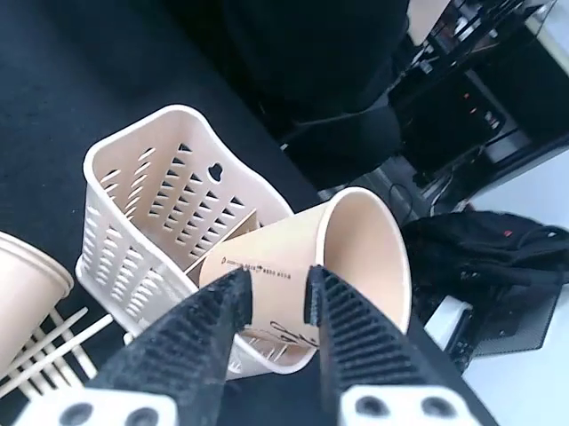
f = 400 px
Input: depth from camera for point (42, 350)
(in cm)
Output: The depth of point (42, 350) is 30.0 centimetres.
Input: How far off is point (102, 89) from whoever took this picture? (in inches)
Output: Seen from the camera, point (102, 89) lies at a depth of 16.3 inches.
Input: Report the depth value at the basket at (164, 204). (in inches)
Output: Looking through the camera, the basket at (164, 204) is about 14.5 inches away.
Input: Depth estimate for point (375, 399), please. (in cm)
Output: The distance from the camera to point (375, 399) is 7.7 centimetres.
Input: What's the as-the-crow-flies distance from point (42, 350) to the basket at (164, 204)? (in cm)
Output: The real-world distance between point (42, 350) and the basket at (164, 204) is approximately 14.7 centimetres.
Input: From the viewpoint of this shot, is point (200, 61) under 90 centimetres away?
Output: Yep.
